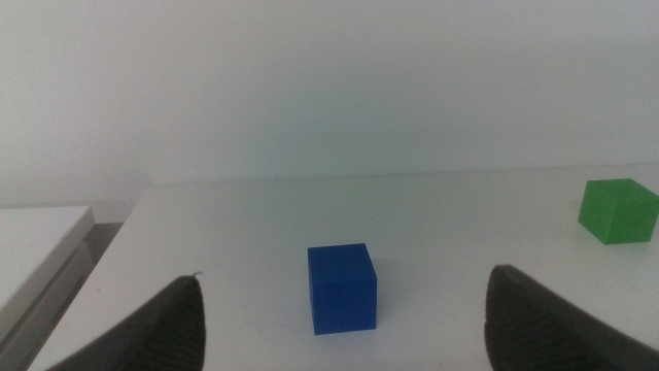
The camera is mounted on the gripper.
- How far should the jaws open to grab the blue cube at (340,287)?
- Just about 5 cm.
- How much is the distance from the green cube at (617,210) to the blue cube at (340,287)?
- I'd say 30 cm.
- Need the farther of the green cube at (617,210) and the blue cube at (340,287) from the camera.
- It's the green cube.
